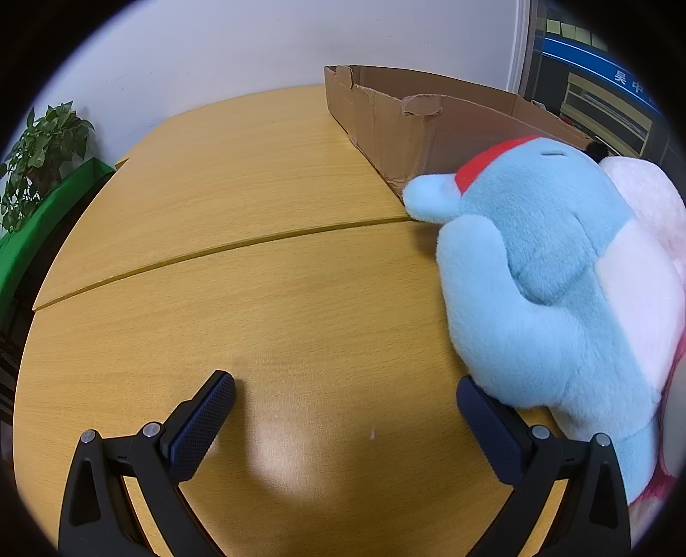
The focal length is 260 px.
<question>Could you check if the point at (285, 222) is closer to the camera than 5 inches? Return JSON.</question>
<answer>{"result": false}</answer>
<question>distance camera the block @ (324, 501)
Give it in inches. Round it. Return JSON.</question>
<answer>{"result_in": null}</answer>
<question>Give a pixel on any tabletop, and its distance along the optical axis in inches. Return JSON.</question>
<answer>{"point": [240, 266], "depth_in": 7}</answer>
